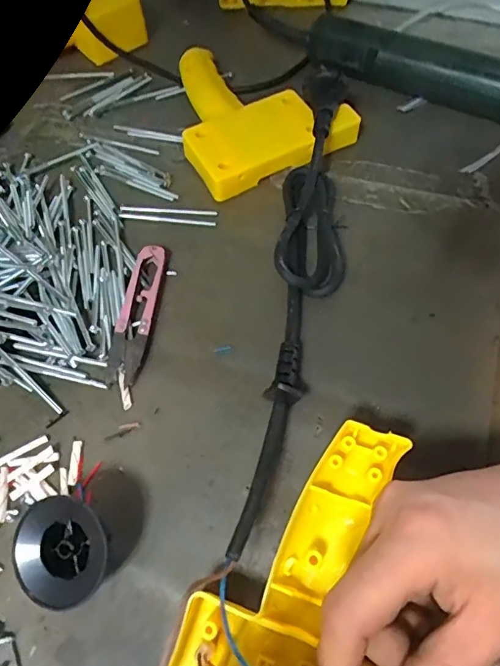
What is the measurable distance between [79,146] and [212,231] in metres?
0.145

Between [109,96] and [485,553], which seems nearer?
[485,553]

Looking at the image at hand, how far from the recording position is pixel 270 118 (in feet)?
1.213

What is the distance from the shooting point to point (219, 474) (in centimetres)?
25.9

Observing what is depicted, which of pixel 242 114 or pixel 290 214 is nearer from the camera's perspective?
pixel 290 214

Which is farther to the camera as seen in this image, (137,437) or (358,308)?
(358,308)

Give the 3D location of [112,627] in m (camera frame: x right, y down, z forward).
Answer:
(-0.065, 0.139, 0.227)

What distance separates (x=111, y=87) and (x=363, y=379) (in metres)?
0.343

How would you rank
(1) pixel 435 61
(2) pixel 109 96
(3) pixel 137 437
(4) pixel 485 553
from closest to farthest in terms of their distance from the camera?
(4) pixel 485 553 < (3) pixel 137 437 < (1) pixel 435 61 < (2) pixel 109 96

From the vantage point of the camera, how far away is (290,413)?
26.9 centimetres

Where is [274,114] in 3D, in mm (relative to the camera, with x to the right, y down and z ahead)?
(19, -168, 371)

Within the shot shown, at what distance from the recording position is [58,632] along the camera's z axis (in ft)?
0.743

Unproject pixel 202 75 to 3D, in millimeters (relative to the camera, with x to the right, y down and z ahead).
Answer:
(-40, -215, 402)

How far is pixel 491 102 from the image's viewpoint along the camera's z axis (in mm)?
374

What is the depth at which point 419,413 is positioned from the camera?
0.273 meters

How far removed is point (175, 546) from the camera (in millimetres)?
242

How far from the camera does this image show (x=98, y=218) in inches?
13.92

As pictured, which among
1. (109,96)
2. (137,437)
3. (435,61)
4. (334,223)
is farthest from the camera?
(109,96)

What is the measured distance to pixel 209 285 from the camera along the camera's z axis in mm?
328

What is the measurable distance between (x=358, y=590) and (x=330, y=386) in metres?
0.128

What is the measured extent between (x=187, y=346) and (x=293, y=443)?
0.089 metres

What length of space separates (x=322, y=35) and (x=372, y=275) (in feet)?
0.747

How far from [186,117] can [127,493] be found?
1.003 ft
